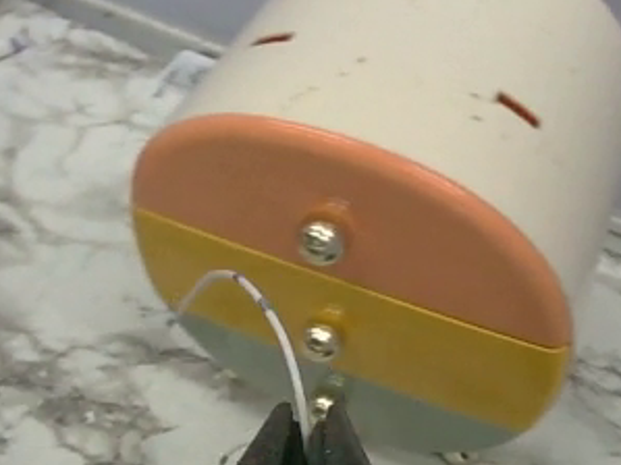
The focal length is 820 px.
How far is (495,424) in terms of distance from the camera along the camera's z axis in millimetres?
411

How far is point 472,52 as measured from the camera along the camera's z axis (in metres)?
0.358

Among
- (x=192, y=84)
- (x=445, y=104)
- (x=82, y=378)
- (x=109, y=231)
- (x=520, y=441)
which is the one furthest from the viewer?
(x=192, y=84)

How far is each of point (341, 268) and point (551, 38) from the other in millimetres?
143

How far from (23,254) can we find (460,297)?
0.386 metres

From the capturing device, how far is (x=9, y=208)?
2.112ft

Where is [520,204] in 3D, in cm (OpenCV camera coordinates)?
(8.3, -1.1, 32.1)

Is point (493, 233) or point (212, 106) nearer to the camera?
point (493, 233)

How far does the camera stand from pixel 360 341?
0.401 m

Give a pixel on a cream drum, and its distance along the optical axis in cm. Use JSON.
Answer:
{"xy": [408, 125], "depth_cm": 32.5}

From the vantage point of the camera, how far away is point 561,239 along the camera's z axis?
0.332 metres

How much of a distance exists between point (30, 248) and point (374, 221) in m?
0.368

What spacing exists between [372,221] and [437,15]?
102mm

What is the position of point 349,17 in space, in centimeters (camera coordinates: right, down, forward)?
(1.8, -9.5, 37.3)

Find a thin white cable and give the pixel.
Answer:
(273,322)

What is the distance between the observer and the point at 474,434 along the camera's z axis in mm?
429

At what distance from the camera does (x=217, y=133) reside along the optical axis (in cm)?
34.2

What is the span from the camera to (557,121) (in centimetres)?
35.6

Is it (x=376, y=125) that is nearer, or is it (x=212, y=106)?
(x=376, y=125)
